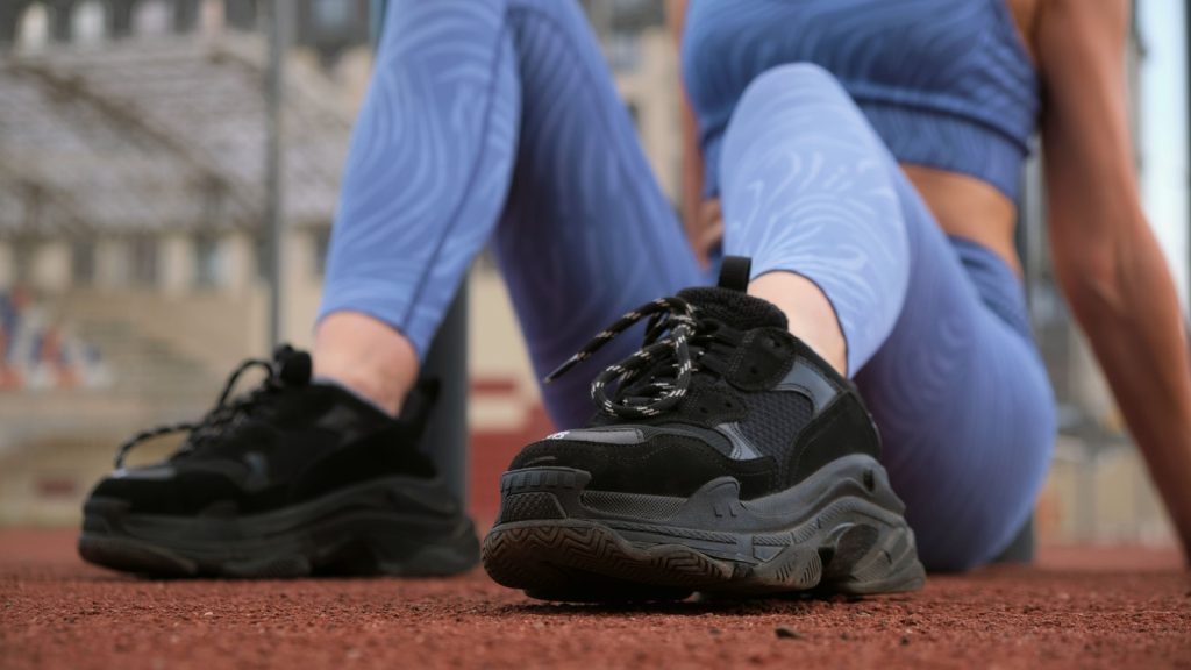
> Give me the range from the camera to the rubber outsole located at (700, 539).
1.21 m.
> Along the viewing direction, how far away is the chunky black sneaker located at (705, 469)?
1.24 m.
